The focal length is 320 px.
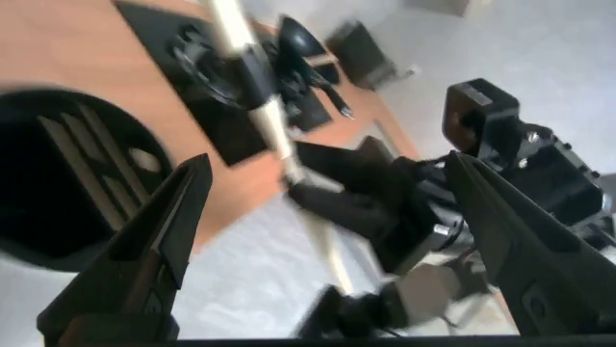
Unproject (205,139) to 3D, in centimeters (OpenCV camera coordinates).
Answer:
(-20.9, -8.0, 64.3)

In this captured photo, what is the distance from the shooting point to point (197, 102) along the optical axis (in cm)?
67.1

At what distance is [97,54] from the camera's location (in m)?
0.521

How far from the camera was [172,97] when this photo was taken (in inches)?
24.41

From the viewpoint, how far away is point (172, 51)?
66.2 cm

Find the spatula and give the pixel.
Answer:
(269, 115)

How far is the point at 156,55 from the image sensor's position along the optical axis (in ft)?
2.060

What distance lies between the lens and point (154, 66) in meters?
0.618

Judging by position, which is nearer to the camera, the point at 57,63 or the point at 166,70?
the point at 57,63

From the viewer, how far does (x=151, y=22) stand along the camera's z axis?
649 mm

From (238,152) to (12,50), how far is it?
0.391 m

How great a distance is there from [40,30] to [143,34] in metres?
0.192

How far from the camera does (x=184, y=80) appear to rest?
66.1 cm

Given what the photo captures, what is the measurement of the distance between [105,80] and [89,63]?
35 millimetres

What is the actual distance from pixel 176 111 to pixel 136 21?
0.666 feet

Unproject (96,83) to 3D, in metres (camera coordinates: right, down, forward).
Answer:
(-0.335, -0.151, 0.490)
